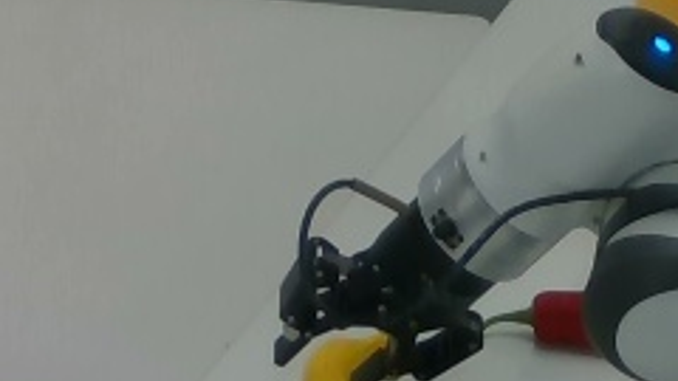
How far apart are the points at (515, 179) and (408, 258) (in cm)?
10.1
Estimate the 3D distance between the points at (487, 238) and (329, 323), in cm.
15.1
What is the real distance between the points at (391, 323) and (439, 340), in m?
0.05
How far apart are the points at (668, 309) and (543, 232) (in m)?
0.12
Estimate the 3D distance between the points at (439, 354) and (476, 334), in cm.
3.0
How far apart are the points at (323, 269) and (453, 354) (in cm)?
11.8
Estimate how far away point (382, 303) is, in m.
1.11
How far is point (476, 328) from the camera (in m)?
1.15
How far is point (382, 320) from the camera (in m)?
1.13
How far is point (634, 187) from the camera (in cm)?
100.1
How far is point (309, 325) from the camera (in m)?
1.13
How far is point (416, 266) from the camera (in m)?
1.07
